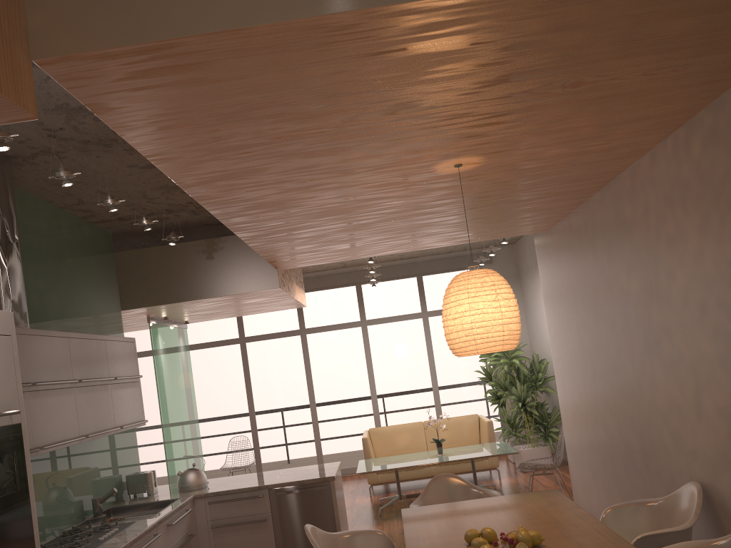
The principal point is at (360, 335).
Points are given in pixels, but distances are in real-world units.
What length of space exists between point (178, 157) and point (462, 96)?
4.02 feet

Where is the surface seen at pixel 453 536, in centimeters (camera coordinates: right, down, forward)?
(50, 108, 337)

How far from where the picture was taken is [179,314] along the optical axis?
278 inches

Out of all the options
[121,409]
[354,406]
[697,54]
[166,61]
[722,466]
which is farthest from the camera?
[354,406]

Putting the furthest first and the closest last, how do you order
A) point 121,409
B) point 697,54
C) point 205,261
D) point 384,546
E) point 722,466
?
point 205,261 → point 121,409 → point 384,546 → point 722,466 → point 697,54

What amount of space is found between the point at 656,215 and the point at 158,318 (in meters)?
5.37

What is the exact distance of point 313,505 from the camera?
5.25 metres

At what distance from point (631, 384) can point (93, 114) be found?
3864 millimetres

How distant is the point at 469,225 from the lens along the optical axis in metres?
5.14

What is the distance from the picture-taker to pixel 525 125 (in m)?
2.93

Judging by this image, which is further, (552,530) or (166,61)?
(552,530)

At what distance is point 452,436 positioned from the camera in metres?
9.05

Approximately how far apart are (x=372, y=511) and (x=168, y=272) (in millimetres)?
3719

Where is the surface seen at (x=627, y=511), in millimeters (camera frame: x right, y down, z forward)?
(1650, 1092, 3907)

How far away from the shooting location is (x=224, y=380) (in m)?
10.5

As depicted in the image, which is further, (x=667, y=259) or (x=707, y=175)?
(x=667, y=259)

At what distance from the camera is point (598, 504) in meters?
5.55

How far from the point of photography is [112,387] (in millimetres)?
4775

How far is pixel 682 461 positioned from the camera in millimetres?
3802

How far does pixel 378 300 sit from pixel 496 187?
6456 millimetres

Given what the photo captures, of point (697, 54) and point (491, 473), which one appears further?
point (491, 473)

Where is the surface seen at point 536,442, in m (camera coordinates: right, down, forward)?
(2.62, 1.61, 9.42)

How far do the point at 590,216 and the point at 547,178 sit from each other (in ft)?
3.20
